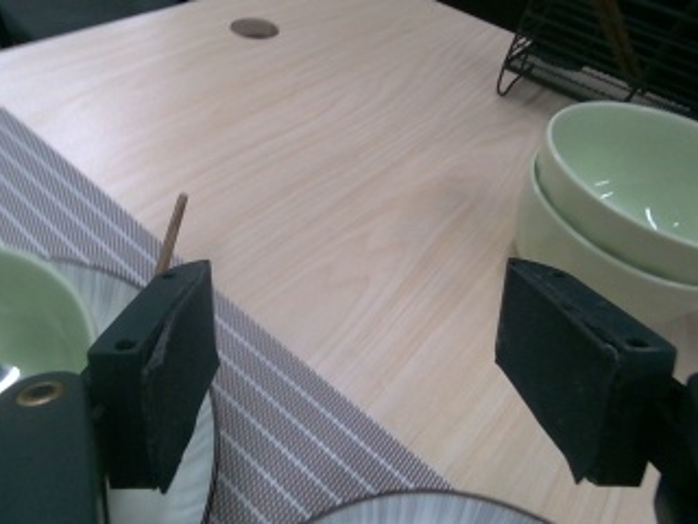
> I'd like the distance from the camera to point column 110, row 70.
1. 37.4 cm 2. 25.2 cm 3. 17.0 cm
1
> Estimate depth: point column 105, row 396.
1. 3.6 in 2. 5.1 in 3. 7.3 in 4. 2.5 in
4
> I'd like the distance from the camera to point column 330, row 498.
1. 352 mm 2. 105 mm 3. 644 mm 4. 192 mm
4
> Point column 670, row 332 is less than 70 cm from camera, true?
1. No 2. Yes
2
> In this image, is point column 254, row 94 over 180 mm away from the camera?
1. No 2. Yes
2
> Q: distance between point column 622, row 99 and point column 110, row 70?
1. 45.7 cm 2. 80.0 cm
1
